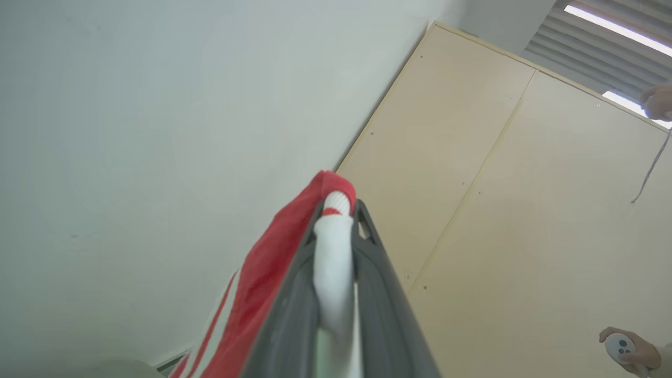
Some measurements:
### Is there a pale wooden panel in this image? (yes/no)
yes

